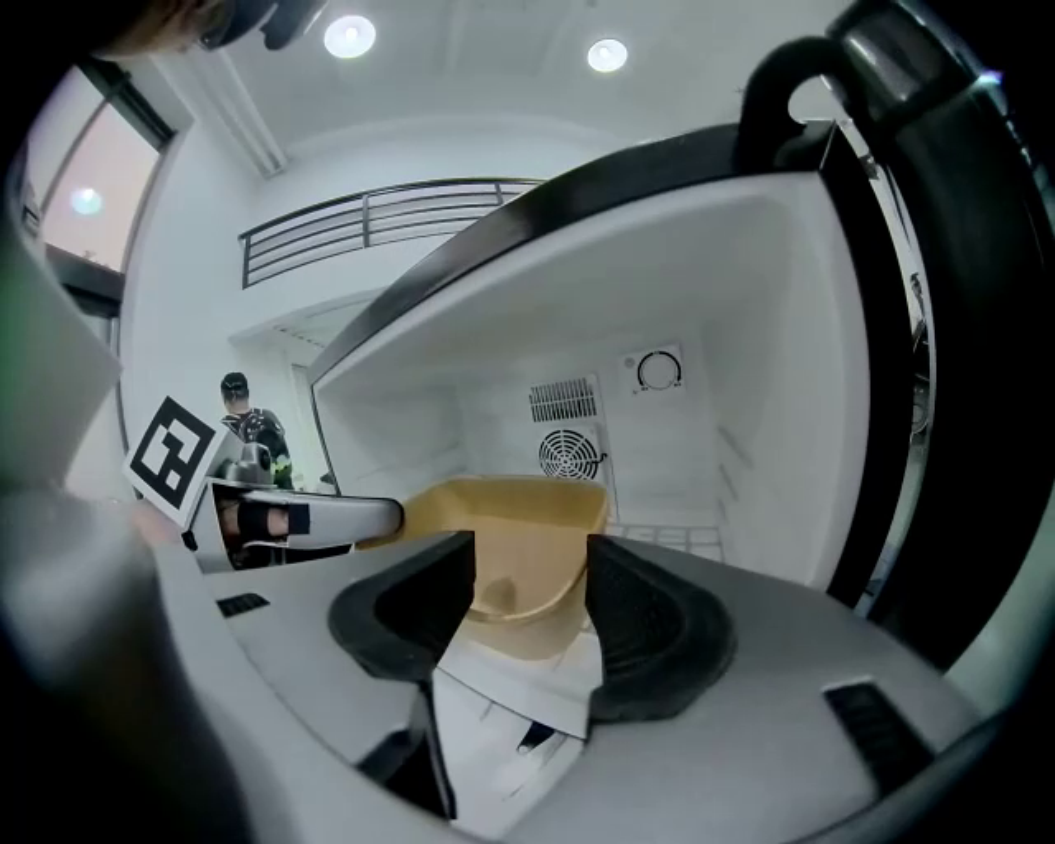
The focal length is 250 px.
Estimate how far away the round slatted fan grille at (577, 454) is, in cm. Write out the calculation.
True size: about 7.9 cm
Edges: (539, 451), (600, 456)
Size in the image = sqrt((600 - 539)^2 + (456 - 451)^2) = 61 px
Depth = focal length * true size / size in the image = 250 * 7.9 / 61 = 32.4 cm
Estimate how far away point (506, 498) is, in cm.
16.0
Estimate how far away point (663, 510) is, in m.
0.269
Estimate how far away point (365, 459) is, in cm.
26.1
